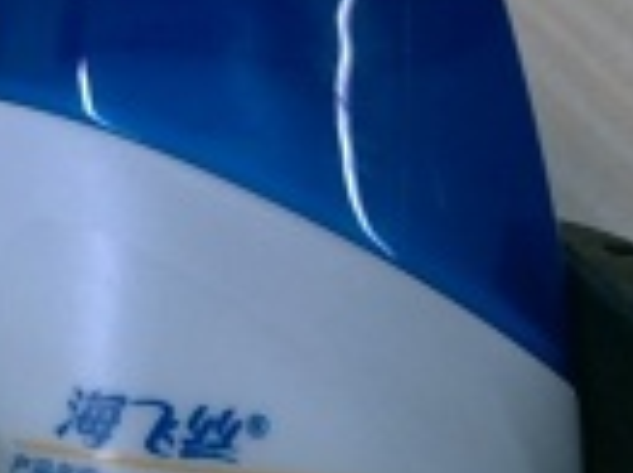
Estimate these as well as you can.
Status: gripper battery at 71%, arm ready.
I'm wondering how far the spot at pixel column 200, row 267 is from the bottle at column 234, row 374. About 0.8 centimeters.
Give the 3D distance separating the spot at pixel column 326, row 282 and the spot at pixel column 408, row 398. About 1.0 centimeters.
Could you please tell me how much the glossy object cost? Sorry, I can't tell from the photo.
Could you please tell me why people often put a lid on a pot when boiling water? A lid traps heat, so the water boils faster and uses less energy.
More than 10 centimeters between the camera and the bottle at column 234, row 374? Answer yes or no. No.
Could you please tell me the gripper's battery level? It's at 71%.
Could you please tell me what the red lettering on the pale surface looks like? The lettering is actually blue, not red.
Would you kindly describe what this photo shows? This is a slightly blurry close-up of a smooth object with a glossy blue part and a whitish part that meet along a curved edge. Some printed characters appear near the bottom, and a dark object and a pale surface are partly visible on the right.
